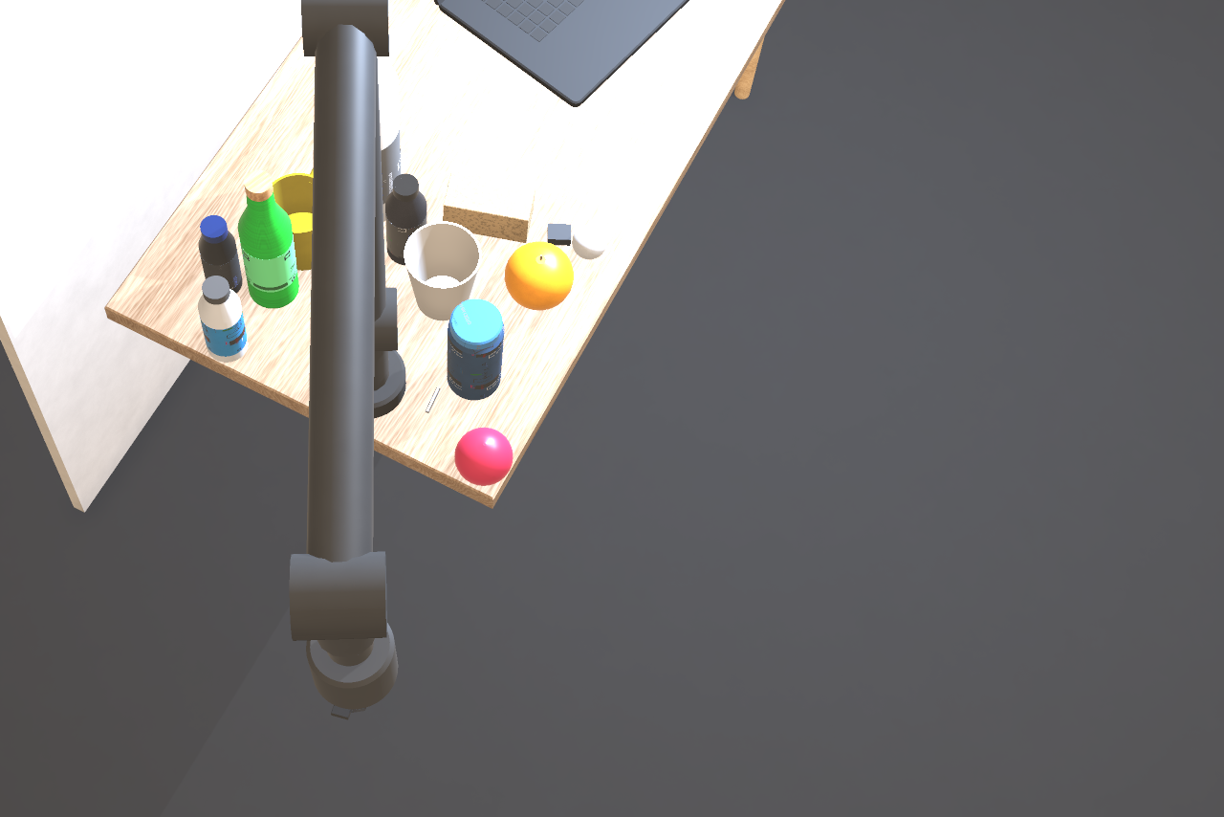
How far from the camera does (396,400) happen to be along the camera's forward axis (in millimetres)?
2160

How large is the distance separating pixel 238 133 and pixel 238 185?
0.08 meters

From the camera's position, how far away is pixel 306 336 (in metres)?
2.21

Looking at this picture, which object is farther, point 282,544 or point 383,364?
point 282,544

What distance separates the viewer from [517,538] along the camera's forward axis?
9.801 feet

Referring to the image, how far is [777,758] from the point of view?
9.405ft

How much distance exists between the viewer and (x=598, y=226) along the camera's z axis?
2.31 m

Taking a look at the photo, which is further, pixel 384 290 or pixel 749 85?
pixel 749 85

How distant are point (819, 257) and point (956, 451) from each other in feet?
1.39

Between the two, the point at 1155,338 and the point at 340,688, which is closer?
the point at 340,688

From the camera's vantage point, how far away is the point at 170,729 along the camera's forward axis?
2.80 meters

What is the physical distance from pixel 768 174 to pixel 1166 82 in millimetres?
803

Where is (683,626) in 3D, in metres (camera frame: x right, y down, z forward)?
(0.112, 0.343, 2.947)

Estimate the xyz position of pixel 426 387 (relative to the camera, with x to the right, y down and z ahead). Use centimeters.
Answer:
(-21.9, -2.4, 219.4)

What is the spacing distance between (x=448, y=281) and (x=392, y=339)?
248 millimetres

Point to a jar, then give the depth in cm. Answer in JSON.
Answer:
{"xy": [474, 349], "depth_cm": 208.0}

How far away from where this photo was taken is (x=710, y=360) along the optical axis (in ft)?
10.37

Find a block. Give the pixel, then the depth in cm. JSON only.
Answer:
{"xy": [558, 234], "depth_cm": 228.5}

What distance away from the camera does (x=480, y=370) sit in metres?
2.12
